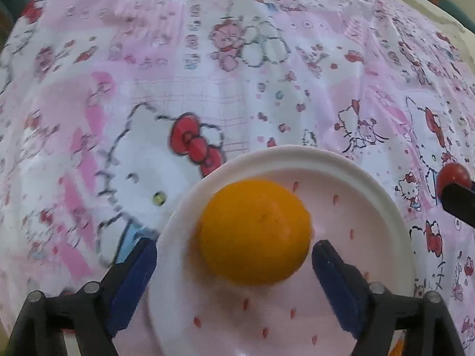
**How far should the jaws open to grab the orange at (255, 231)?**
0.064 m

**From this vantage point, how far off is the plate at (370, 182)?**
0.156 m

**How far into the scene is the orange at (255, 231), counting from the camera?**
0.110 m

